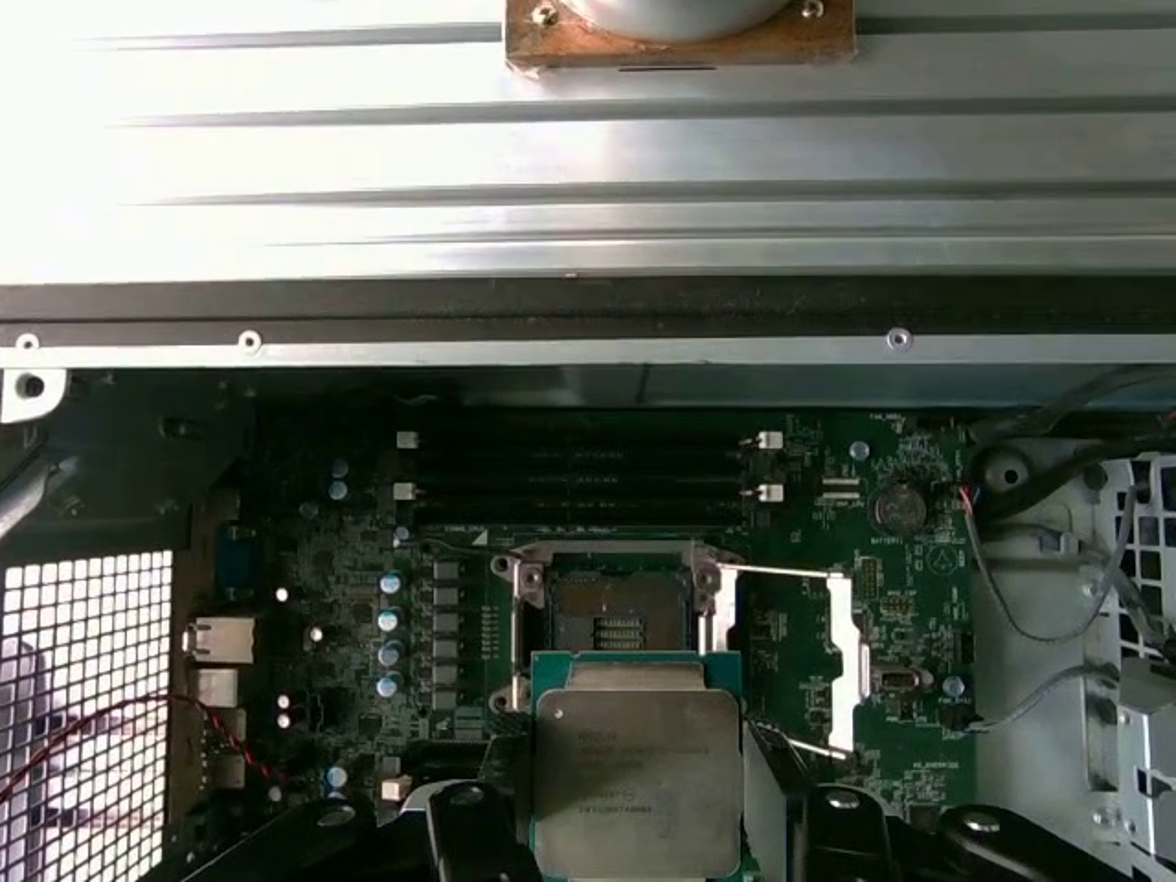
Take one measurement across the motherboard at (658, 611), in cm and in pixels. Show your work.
Real size ≈ 30.3 cm
Opposite edges: (217, 603), (969, 618)
Apparent size = √((969 - 217)² + (618 - 603)²) = 752 px
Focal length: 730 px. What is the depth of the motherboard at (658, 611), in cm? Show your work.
Depth = focal length × real size / apparent size = 730 × 30.3 / 752 = 29.4 cm
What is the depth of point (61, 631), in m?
0.21
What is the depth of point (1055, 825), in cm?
29.9
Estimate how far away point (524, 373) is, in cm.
25.9
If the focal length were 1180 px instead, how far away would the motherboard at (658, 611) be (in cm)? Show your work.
Depth = focal length × real size / apparent size = 1180 × 30.3 / 752 = 47.5 cm
